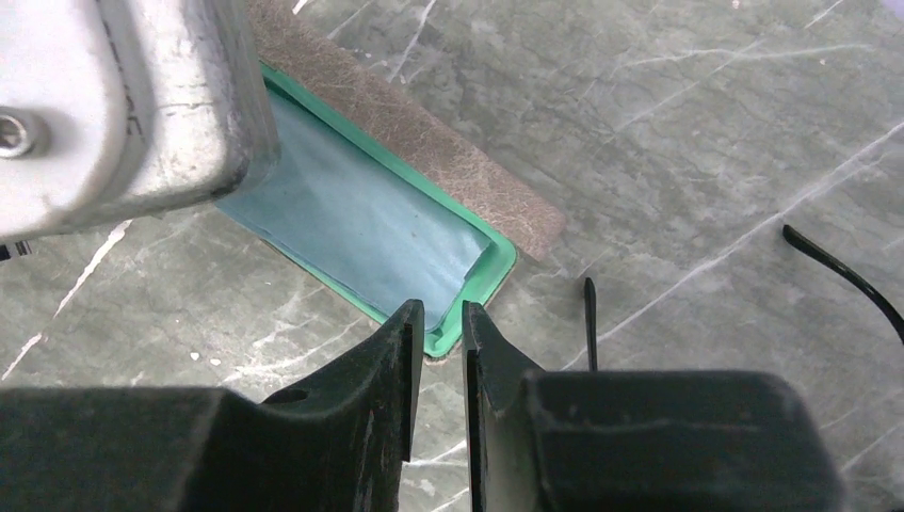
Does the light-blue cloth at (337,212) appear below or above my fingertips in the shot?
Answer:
Above.
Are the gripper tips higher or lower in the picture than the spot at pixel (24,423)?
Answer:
Higher.
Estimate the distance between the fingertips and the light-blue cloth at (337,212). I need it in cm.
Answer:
9.8 cm.
